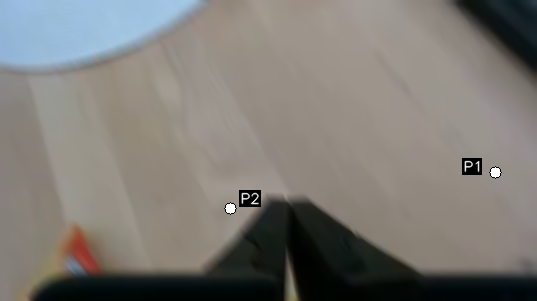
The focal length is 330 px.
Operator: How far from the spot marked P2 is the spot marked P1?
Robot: roughly 5.7 in
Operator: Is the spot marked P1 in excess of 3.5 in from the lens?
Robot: yes
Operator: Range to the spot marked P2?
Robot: roughly 7.6 in
